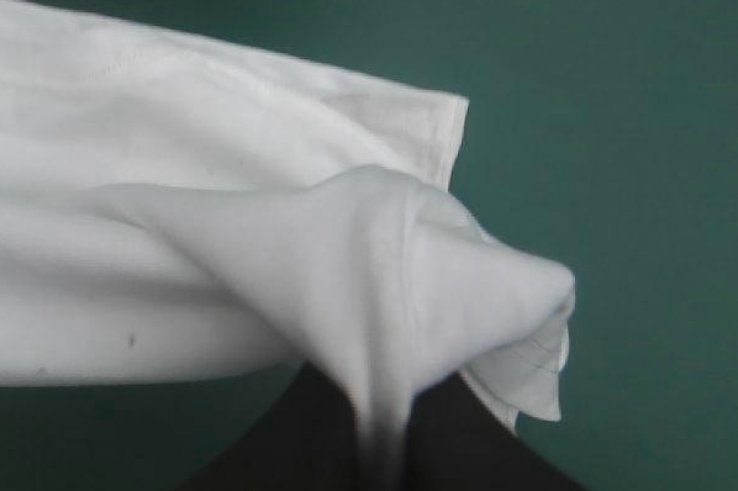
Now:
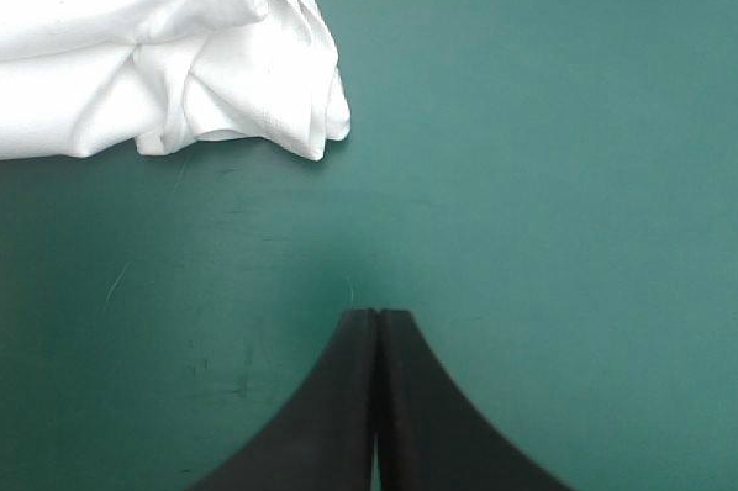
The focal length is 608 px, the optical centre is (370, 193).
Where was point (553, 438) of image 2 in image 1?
out of view
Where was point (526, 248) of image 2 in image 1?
out of view
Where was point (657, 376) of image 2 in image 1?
out of view
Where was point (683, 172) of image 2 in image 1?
out of view
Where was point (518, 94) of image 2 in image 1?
out of view
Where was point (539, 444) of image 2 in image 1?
out of view
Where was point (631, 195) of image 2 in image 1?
out of view
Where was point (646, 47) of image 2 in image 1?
out of view
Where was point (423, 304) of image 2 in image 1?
out of view
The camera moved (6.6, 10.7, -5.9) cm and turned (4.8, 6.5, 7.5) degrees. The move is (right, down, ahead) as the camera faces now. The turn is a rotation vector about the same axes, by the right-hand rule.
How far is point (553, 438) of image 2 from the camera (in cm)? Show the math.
Match in image 1: out of view, so can't triangulate
Estimated depth ≈ 30.5 cm
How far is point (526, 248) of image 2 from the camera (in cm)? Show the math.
Match in image 1: out of view, so can't triangulate
Estimated depth ≈ 31.5 cm
